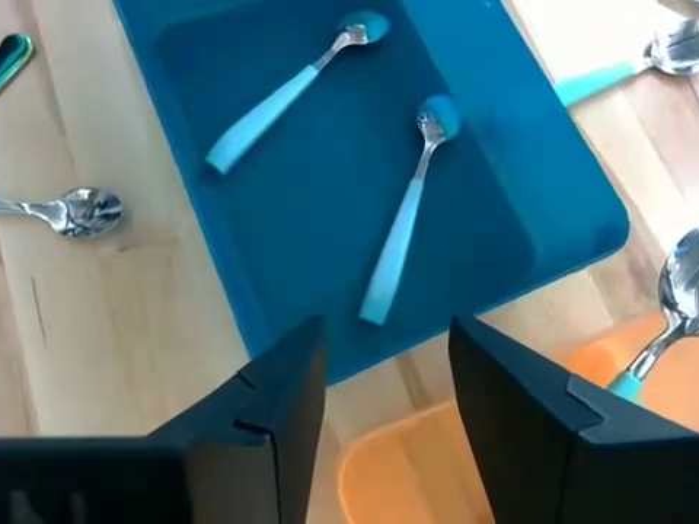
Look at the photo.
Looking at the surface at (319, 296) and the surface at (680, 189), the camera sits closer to the surface at (319, 296).
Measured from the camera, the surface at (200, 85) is 28.6 cm away.
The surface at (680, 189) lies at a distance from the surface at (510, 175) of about 12.3 cm.
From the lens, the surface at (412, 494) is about 23.9 cm away.
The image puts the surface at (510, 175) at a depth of 28.4 cm.
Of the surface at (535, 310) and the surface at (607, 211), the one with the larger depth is the surface at (535, 310).
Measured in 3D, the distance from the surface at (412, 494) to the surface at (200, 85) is 26.0 cm.
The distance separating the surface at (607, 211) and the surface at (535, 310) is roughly 7.1 cm.
